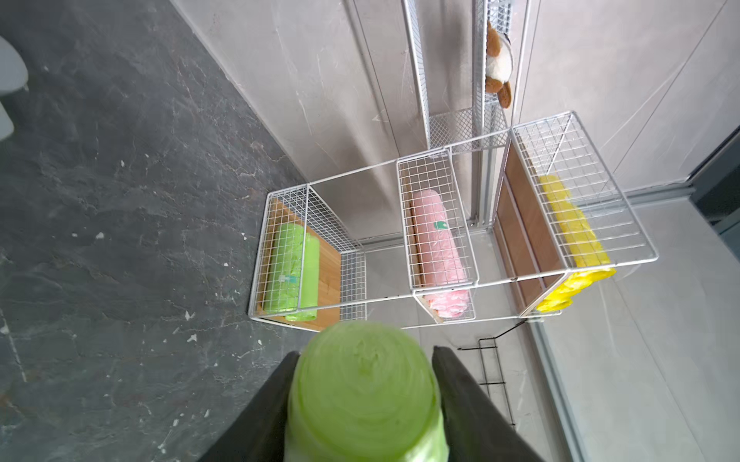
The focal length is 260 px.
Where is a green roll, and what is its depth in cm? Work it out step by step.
Position in the image: (363, 401)
Edge pixels: (290, 391), (439, 391)
Size in pixels = 439 − 290 = 149 px
True size ≈ 4.2 cm
Depth = focal length × true size ÷ size in pixels = 260 × 4.2 ÷ 149 = 7.3 cm
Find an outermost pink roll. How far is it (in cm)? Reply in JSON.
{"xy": [443, 268], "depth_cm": 32.0}
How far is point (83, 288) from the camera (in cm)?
20.9
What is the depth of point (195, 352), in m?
0.287
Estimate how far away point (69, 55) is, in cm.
22.7
